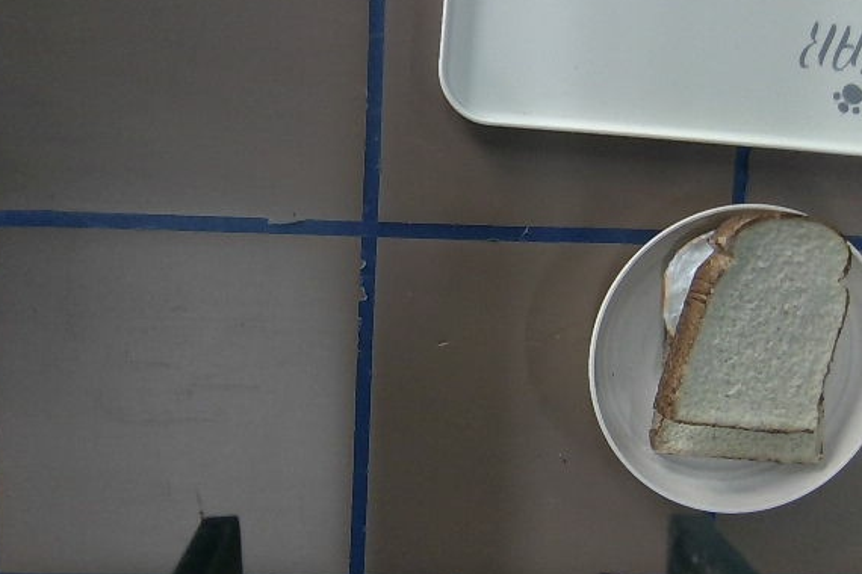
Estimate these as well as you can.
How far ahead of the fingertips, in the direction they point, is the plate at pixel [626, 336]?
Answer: About 30.1 centimeters
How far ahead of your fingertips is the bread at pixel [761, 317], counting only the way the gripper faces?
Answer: About 26.6 centimeters
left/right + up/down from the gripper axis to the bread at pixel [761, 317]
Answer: 20.6 centimeters to the right; 0.6 centimeters up
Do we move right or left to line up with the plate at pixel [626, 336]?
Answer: Right
